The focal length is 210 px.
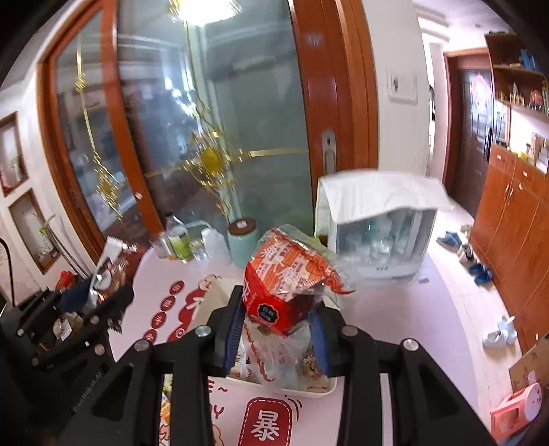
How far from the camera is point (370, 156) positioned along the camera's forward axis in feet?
1.567

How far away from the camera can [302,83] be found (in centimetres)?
41.9

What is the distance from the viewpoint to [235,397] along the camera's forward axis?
0.332 meters

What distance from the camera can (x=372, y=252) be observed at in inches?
17.69

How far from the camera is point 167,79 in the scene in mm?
442

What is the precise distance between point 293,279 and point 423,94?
0.586 m

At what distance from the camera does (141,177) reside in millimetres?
636

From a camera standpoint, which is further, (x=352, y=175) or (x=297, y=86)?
(x=297, y=86)

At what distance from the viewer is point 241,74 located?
43.1 centimetres

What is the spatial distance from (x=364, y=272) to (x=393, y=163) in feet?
0.996

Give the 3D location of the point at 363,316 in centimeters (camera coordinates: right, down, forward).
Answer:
(21.7, 19.7, 45.4)

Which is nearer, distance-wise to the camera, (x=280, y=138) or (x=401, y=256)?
(x=401, y=256)

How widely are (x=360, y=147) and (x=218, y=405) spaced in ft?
2.237

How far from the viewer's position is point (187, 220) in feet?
2.421

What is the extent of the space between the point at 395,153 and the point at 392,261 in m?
0.284

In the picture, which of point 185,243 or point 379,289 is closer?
point 379,289

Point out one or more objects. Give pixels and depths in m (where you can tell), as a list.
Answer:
- red pack [288, 292]: 0.088 m
- bin [317, 389]

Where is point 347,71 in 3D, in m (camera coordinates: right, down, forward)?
(0.172, -0.395, 0.365)
